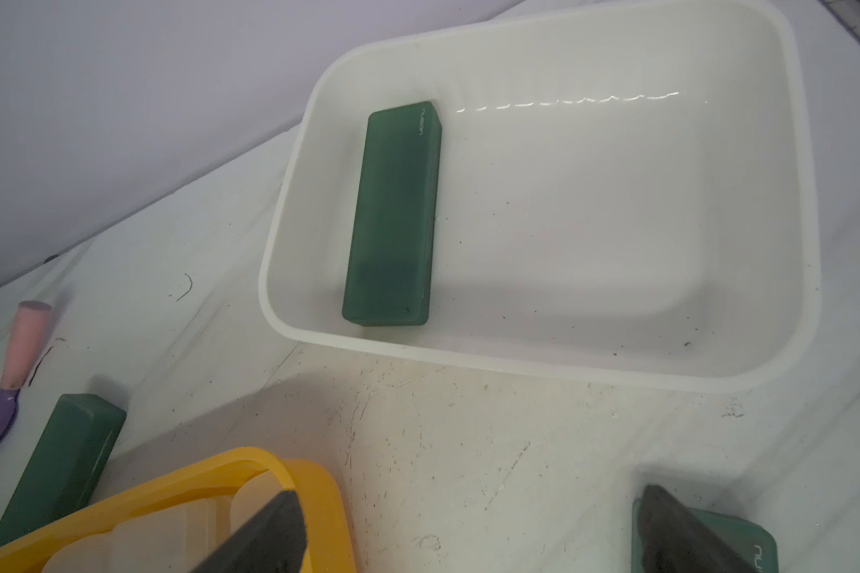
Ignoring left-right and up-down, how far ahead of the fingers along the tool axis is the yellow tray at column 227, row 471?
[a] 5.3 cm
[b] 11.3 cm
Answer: b
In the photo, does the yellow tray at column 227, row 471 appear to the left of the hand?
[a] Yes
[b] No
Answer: a
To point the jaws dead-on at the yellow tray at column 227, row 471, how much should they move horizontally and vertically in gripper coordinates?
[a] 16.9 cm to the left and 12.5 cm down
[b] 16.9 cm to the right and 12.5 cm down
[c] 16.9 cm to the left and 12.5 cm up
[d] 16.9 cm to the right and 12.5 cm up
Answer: a
